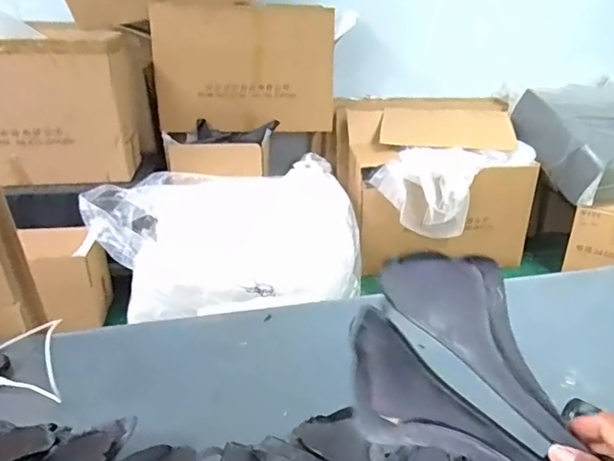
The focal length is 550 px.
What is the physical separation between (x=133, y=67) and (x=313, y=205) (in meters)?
0.900

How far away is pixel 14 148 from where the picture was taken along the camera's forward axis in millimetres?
2006

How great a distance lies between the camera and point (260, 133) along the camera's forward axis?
2491 mm

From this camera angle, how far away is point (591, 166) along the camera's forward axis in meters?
2.219

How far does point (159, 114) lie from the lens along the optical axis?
8.012 ft

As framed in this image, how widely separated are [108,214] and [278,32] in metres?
1.018

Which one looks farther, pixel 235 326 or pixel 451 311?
pixel 235 326

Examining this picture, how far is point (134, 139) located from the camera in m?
2.285

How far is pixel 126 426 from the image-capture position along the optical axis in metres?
0.569

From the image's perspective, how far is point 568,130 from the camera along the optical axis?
230.7 cm

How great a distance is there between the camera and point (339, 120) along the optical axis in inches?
108.37

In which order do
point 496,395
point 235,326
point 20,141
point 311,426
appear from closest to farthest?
point 496,395 → point 311,426 → point 235,326 → point 20,141

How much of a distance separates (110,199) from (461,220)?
1417mm

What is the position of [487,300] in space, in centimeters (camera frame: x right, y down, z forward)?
(12.9, 5.0, 37.8)

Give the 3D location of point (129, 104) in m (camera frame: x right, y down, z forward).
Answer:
(-0.690, -0.487, 2.245)

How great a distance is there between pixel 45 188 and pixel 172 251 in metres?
0.493

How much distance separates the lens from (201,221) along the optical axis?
2.210 metres

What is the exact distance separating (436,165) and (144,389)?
6.169ft

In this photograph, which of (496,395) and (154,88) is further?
(154,88)

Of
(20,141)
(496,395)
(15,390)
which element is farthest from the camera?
(20,141)

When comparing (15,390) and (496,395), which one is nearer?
(496,395)

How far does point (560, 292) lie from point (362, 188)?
1.528 m

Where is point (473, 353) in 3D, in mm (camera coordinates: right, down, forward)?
(121, 89, 383)
